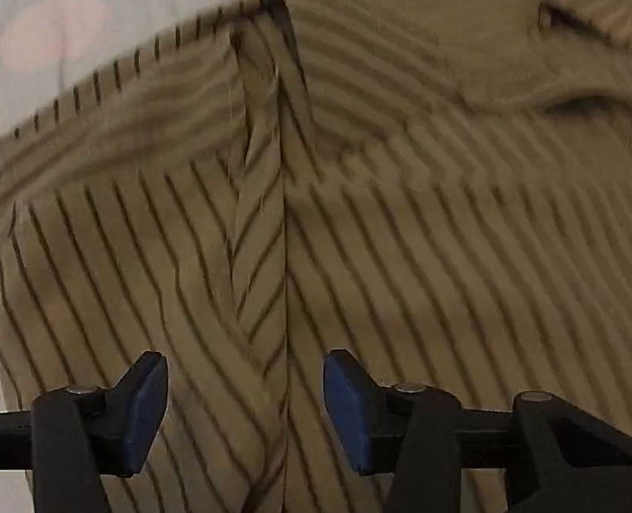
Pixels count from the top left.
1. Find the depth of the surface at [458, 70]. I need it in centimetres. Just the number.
26.5
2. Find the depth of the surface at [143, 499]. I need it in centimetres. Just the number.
18.7
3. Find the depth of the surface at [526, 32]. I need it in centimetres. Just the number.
28.8
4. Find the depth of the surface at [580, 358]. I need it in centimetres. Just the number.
20.9
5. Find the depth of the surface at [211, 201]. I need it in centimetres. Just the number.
23.1
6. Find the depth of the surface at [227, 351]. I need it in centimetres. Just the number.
20.4
